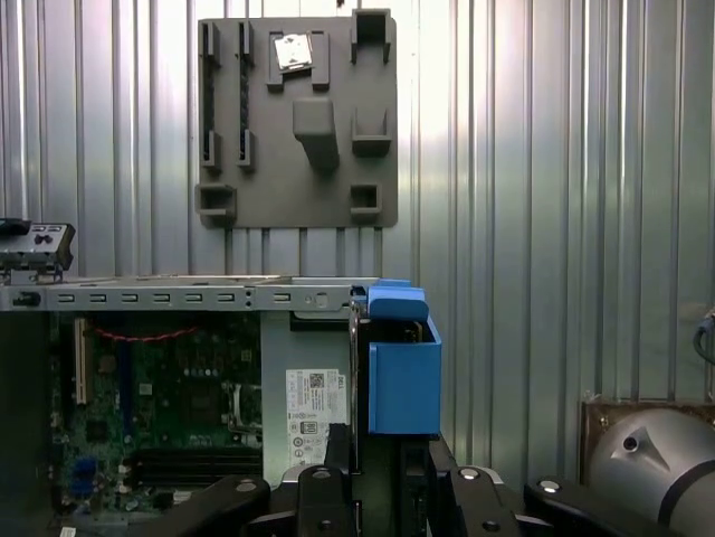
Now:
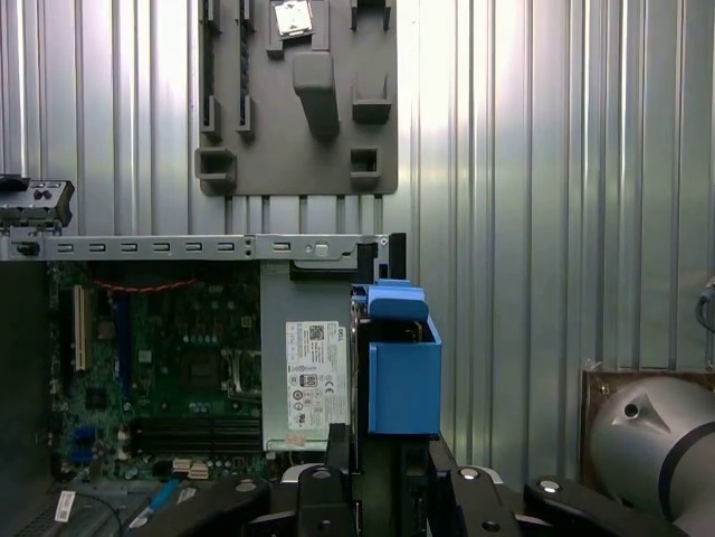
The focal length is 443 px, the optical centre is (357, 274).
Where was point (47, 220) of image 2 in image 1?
[48, 264]
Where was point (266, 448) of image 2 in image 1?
hidden
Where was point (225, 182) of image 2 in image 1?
[225, 217]
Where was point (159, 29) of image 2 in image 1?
[159, 62]
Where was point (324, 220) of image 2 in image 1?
[324, 252]
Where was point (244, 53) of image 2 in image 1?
[244, 86]
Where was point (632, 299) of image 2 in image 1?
[632, 330]
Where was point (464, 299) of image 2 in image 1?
[463, 331]
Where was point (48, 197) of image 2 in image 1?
[49, 241]
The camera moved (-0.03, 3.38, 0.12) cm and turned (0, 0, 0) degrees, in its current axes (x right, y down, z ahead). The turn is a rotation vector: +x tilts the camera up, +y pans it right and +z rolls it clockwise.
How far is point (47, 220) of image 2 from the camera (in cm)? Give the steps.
In image 1: (48, 264)
Lens distortion: small
Without the rotation = (48, 264) rotated by (0, 0, 0) degrees = (48, 264)
Parallax in y = 264 - 220 = 44 px
Pixels from centre = 264 - 274 = -10 px
Depth = (focal length · move down - pixels from centre · move ahead) / parallax = (443 · 3.38 - (-10) · 0.12) / 44 = (1497.34 - (-1.2)) / 44 = 1498.54 / 44 = 34.1 cm
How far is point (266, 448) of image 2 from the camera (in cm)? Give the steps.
In image 1: hidden, so can't triangulate
Estimated depth ≈ 31.5 cm
